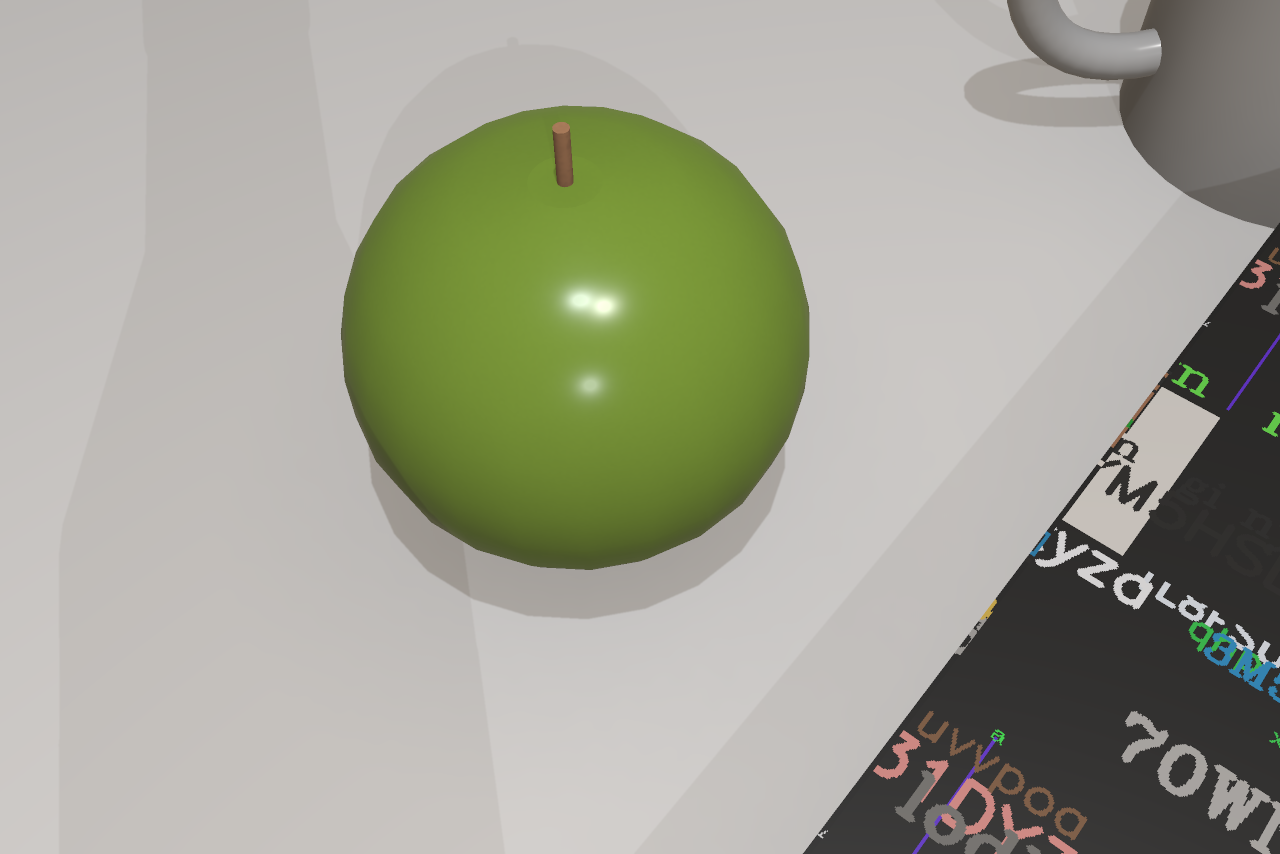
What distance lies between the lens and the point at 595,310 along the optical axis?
18.7 cm

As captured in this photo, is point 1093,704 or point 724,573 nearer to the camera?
point 1093,704

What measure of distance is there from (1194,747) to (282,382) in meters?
0.18

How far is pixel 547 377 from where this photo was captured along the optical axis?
18.7 cm

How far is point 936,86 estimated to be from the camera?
31.7 cm

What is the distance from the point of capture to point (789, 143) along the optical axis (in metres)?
0.31

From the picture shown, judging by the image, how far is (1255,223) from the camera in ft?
0.95

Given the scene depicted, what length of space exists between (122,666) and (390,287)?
0.286 feet

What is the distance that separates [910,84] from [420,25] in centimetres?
12.3

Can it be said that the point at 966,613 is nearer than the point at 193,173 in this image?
Yes

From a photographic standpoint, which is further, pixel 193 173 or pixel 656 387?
pixel 193 173

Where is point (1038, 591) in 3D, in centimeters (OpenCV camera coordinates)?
(6.2, 2.6, 20.8)

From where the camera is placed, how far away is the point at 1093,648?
0.20 m

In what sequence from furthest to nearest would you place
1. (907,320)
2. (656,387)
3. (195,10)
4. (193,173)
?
1. (195,10)
2. (193,173)
3. (907,320)
4. (656,387)

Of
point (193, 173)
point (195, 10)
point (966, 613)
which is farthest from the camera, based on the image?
point (195, 10)

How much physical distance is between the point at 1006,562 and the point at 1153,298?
0.247 ft

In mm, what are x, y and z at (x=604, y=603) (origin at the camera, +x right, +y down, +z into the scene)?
(-6, 31, 235)

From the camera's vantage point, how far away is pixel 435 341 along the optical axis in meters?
0.19

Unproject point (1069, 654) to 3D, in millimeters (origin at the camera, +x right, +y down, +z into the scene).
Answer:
(65, 34, 201)

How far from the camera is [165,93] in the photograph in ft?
1.05

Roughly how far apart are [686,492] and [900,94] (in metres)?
0.16

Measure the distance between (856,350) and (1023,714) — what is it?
9.5cm

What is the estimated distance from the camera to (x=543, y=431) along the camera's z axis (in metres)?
0.19
